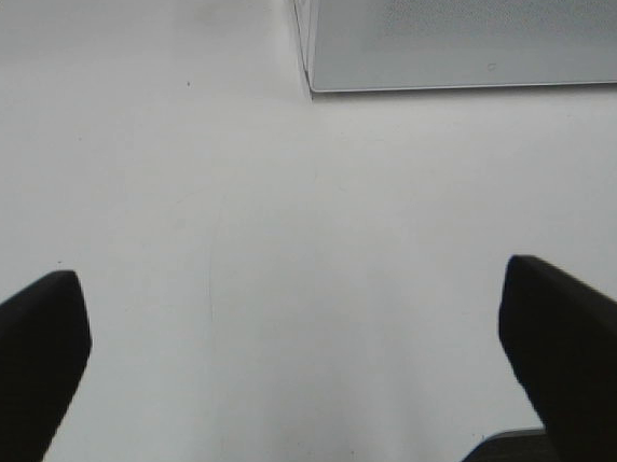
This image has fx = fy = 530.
Camera-to-spot at column 151, row 311 range? No need to be exact. Use a full sentence. Answer: Seen from the camera, the spot at column 151, row 311 lies at a depth of 0.40 metres.
Tell me if the spot at column 380, row 5 is farther away than the spot at column 357, row 367. Answer: Yes
Not the pixel distance, the real one: how far is the spot at column 24, row 0 from the spot at column 165, row 99? No need to be exact. Use a full sentence. Answer: The distance of the spot at column 24, row 0 from the spot at column 165, row 99 is about 0.26 metres.
Distance, the spot at column 151, row 311 to the spot at column 357, row 367? No need to be exact. Use a full sentence. Answer: The estimated distance from the spot at column 357, row 367 to the spot at column 151, row 311 is 0.16 metres.
Calculate the distance from the spot at column 351, row 153 to the spot at column 577, row 30. No need to be exact. Use a full sentence. Answer: A string stretched from the spot at column 351, row 153 to the spot at column 577, row 30 would measure 0.24 metres.
The spot at column 24, row 0: how much farther than the spot at column 351, row 153? No need to be exact. Use a full sentence. Answer: The spot at column 24, row 0 is farther from the camera than the spot at column 351, row 153 by 0.12 metres.
Camera-to-spot at column 577, row 30 range? No need to be exact. Use a full sentence. Answer: The distance from the camera to the spot at column 577, row 30 comes out to 0.50 metres.
